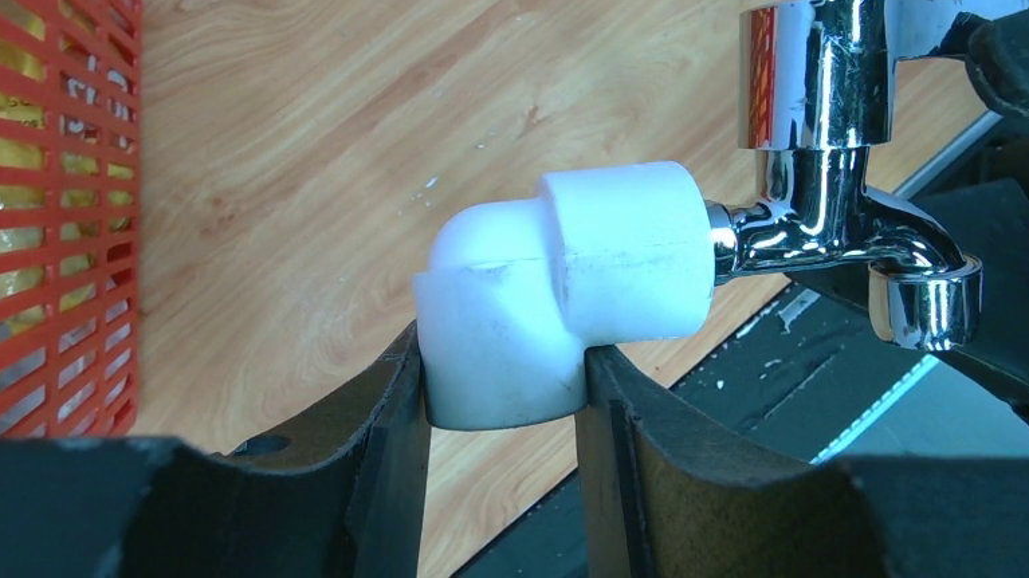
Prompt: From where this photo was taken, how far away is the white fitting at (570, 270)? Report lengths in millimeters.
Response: It's 104 mm away.

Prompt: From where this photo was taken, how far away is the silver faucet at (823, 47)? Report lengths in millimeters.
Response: It's 108 mm away.

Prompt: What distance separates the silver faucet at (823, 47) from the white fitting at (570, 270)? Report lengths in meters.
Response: About 0.064 m.

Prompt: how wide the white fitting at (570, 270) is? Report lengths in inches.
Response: roughly 2.2 in

